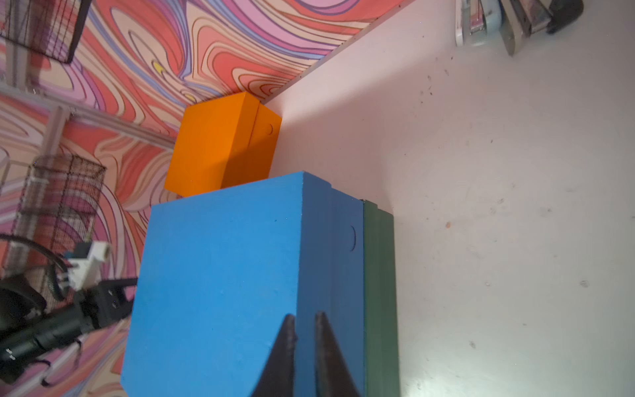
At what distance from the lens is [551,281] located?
0.791 ft

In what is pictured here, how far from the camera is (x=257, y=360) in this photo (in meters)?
0.166

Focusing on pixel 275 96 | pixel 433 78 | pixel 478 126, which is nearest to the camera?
pixel 478 126

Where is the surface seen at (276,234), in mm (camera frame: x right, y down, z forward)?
(-26, 28, 181)

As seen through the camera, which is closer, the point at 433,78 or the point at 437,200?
the point at 437,200

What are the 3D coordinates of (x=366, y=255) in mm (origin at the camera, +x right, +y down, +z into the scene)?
(65, 61, 254)

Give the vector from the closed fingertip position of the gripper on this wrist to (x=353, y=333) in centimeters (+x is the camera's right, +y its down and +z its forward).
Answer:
(4.3, 7.3, 12.2)

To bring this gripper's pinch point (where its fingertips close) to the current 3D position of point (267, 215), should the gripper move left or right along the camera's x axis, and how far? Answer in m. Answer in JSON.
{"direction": "left", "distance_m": 0.037}

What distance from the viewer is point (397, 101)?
0.396 m

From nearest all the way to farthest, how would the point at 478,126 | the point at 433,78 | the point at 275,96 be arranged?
the point at 478,126 < the point at 433,78 < the point at 275,96

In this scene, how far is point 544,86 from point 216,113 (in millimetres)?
600

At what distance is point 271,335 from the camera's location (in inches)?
6.39

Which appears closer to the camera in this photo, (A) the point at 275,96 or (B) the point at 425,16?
(B) the point at 425,16

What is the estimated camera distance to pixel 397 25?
431 mm

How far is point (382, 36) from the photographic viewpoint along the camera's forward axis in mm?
447

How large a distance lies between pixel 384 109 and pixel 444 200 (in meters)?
0.188

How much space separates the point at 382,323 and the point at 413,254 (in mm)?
107

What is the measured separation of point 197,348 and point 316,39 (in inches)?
22.73

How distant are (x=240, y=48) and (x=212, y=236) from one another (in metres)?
0.479

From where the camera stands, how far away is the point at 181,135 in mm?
681

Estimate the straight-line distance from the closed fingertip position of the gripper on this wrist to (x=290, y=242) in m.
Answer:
0.079

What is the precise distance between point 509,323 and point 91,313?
22.96 inches

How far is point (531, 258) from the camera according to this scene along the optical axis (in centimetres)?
25.4

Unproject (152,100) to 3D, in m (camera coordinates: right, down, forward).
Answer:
(-0.476, -0.278, 0.677)

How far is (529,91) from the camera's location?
0.283 meters

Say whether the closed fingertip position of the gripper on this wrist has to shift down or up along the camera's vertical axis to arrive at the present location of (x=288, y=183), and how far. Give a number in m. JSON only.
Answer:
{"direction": "up", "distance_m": 0.062}
